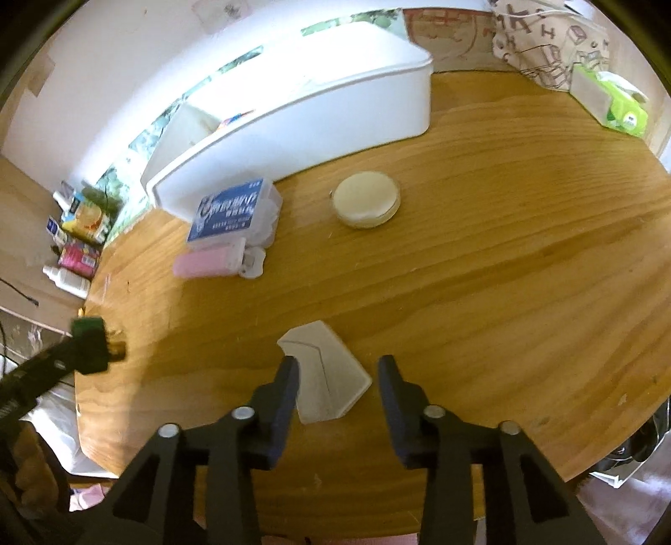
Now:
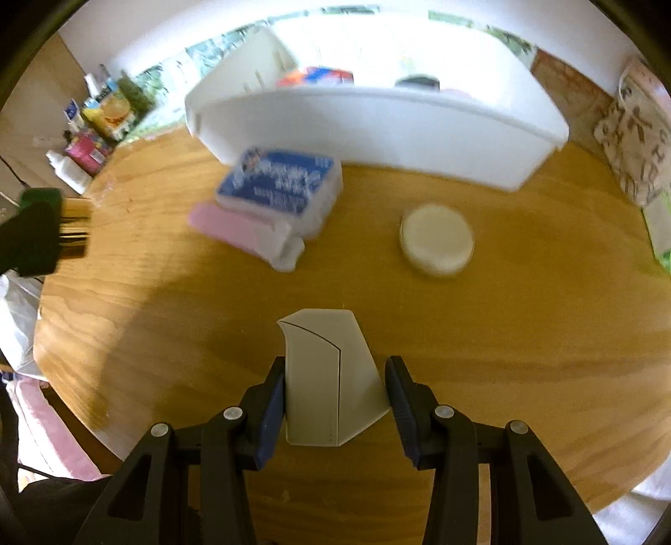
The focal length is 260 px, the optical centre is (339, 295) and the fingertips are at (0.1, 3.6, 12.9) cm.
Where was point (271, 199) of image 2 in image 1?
[226, 226]
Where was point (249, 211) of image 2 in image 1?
[214, 243]
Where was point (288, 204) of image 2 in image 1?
[238, 224]
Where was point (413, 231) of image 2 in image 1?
[344, 201]
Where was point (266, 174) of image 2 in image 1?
[217, 211]
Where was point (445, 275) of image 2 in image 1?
[384, 220]
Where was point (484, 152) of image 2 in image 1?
[374, 113]
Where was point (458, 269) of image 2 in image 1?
[393, 211]
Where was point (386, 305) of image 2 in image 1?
[345, 268]
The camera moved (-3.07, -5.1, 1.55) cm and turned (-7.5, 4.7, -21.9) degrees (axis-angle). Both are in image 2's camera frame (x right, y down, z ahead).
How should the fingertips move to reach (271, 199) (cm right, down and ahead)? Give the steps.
Match in image 1: (226, 226)
Lens distortion: too large to triangulate
Depth ≈ 16.2 cm
Right of the camera ≈ -4.5 cm
Down from the camera ≈ -6.5 cm
Offset = (right, down, depth) - fingertips = (-4.5, -6.5, 16.2) - (0.1, 3.6, 12.9) = (-4.6, -10.1, 3.3) cm
Between the fingers? no
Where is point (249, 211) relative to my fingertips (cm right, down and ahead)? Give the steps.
Match in image 1: (214, 243)
Lens distortion: too large to triangulate
Depth ≈ 16.8 cm
Right of the camera ≈ -6.3 cm
Down from the camera ≈ -6.0 cm
Offset = (right, down, depth) - fingertips = (-6.3, -6.0, 16.8) - (0.1, 3.6, 12.9) = (-6.4, -9.6, 3.9) cm
Between the fingers? no
